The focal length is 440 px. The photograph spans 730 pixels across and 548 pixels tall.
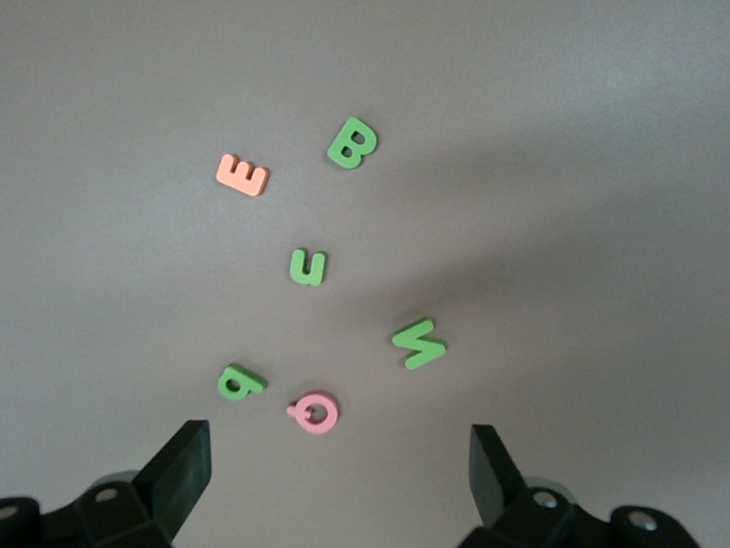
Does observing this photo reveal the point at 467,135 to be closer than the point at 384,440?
Yes

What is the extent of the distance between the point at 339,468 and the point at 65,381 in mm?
227

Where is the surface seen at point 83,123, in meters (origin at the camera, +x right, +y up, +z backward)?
(-0.197, 0.107, -0.304)

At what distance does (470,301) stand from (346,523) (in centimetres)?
21.3

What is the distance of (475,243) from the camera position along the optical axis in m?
0.313

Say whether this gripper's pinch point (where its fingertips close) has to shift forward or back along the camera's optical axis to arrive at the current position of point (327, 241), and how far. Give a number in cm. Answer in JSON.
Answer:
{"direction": "forward", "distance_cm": 15.2}

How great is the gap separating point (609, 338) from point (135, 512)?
1.064 feet

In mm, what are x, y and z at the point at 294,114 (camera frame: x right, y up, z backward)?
(-50, 111, -299)

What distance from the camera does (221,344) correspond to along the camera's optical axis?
1.099 ft

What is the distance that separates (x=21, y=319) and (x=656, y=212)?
0.474 m

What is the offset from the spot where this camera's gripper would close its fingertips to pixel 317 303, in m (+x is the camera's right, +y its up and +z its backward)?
(-0.027, 0.044, -0.162)

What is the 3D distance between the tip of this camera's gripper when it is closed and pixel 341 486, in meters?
0.222

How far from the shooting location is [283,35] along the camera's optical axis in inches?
11.35

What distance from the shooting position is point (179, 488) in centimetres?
12.6

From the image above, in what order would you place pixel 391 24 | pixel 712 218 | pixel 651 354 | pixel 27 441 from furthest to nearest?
pixel 27 441 > pixel 651 354 > pixel 712 218 > pixel 391 24

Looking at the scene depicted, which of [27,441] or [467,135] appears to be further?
[27,441]

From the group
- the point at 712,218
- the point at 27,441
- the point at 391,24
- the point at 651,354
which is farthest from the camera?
the point at 27,441

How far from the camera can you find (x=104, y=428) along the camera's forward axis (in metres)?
0.353

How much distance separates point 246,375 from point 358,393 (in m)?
0.086

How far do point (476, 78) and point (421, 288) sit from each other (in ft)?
0.480

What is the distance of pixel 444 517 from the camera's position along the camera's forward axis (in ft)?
1.186

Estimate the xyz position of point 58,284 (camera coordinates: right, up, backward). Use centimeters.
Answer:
(-23.2, -0.5, -32.9)

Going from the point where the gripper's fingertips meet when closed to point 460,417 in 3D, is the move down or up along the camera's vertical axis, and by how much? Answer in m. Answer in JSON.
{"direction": "down", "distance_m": 0.045}

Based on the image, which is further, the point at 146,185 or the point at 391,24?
the point at 146,185

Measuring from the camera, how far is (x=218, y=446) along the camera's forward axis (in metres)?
0.354

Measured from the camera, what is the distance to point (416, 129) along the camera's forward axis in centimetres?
29.8

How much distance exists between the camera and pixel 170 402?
34.7 centimetres
